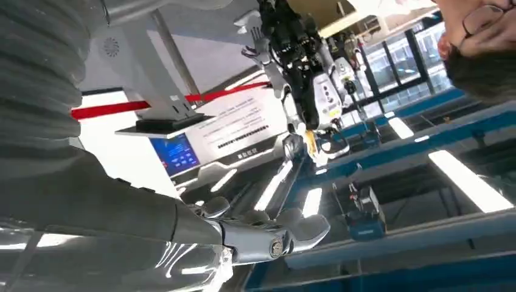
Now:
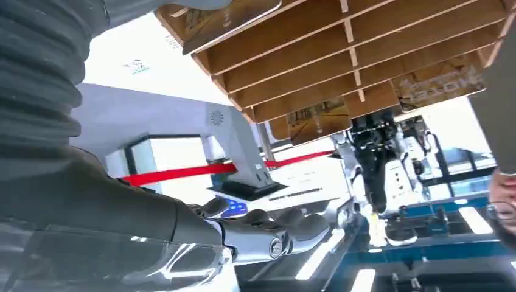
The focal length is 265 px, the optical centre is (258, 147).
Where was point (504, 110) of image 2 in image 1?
out of view
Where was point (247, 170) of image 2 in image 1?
[162, 103]
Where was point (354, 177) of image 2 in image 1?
[284, 97]
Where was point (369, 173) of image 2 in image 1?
[299, 92]
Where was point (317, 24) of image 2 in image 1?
out of view
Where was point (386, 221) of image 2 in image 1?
[322, 137]
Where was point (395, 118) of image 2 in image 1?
[319, 32]
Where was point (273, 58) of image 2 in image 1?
out of view
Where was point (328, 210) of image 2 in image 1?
[276, 145]
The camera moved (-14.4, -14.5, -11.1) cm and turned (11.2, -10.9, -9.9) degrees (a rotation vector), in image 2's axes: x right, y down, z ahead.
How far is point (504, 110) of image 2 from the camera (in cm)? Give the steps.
In image 1: out of view, so can't triangulate
Estimated depth ~ 28.2 cm
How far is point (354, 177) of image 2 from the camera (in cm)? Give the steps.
In image 1: (284, 97)
Lens distortion: small
With the camera's turn undone = (284, 97) rotated by (-11.2, 10.9, 9.9) degrees = (340, 158)
Disparity in y = 158 - 177 = -19 px
Pixels from centre = 158 - 147 = 11 px
Depth = (focal length * move down - pixels from centre * move ahead) / disparity = (265 * (-14.5) - 11 * (-11.1)) / (-19) = (-3842.5 - (-122.1)) / (-19) = -3720.4 / (-19) = 195.8 cm
